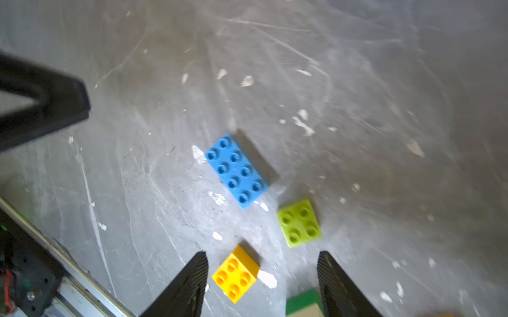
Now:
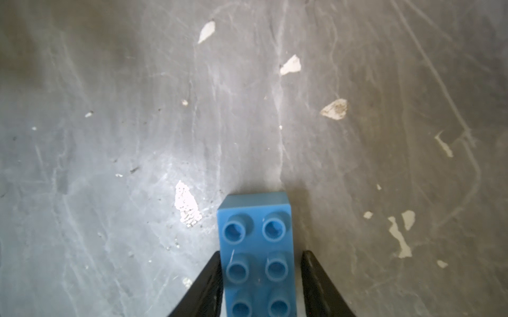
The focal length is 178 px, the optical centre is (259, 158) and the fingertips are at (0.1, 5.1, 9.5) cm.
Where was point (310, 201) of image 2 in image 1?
[252, 127]
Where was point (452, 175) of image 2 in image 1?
[314, 83]
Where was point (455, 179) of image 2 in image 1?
[317, 84]
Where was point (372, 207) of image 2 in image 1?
[282, 116]
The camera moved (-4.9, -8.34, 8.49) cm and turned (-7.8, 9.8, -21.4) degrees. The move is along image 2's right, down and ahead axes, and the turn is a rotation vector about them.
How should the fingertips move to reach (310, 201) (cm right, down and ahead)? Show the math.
Same point in image 1: (252, 127)
Lens distortion: small
With the camera's turn undone = (252, 127) rotated by (7.8, -9.8, 21.4) degrees = (238, 95)
Parallax in y = 95 - 201 = -106 px
Pixels from centre = 95 - 158 = -63 px
Depth = (focal length * move down - pixels from centre * move ahead) / parallax = (178 * (-8.34) - (-63) * 8.49) / (-106) = (-1484.52 - (-534.87)) / (-106) = -949.65 / (-106) = 9.0 cm
Right of the camera: about 2.5 cm
Down from the camera: about 2.0 cm
Offset = (right, down, depth) - fingertips = (2.5, 2.0, 9.0) - (0.1, 5.1, 9.5) = (2.4, -3.1, -0.5) cm
Between the fingers? no
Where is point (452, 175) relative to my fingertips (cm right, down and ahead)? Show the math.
Same point in image 1: (314, 83)
Lens distortion: small
With the camera's turn undone = (314, 83) rotated by (7.8, -9.8, 21.4) degrees = (313, 78)
Parallax in x = 313 - 452 = -139 px
Pixels from centre = 313 - 259 = 54 px
Depth = (focal length * move right - pixels from centre * move ahead) / parallax = (178 * (-4.9) - 54 * 8.49) / (-139) = (-872.2 - 458.46) / (-139) = -1330.66 / (-139) = 9.6 cm
Right of the camera = (x - centre x) * depth / focal length = (452 - 259) * 9.6 / 178 = 10.4 cm
Down from the camera = (y - centre y) * depth / focal length = (175 - 158) * 9.6 / 178 = 0.9 cm
Offset = (right, down, depth) - fingertips = (10.4, 0.9, 9.6) - (0.1, 5.1, 9.5) = (10.3, -4.2, 0.1) cm
Between the fingers? no
